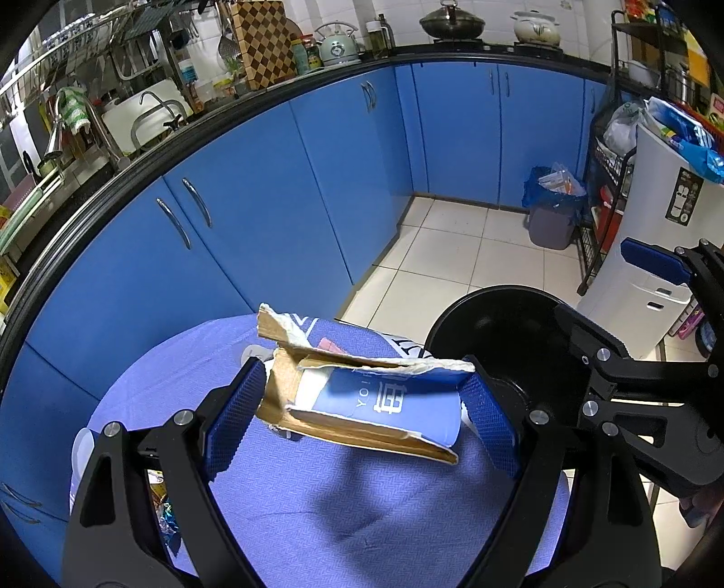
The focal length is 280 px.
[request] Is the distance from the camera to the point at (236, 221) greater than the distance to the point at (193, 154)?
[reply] Yep
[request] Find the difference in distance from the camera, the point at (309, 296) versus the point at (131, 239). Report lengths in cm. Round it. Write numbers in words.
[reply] Fifty centimetres
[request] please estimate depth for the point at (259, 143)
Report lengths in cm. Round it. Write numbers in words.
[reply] Fifty-three centimetres
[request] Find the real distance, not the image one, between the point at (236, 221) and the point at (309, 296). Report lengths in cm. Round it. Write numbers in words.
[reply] Thirty-six centimetres
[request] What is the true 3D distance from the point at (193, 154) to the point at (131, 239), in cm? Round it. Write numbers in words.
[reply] Nineteen centimetres
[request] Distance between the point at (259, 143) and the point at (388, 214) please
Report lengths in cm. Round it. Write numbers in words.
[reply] Seventy-two centimetres
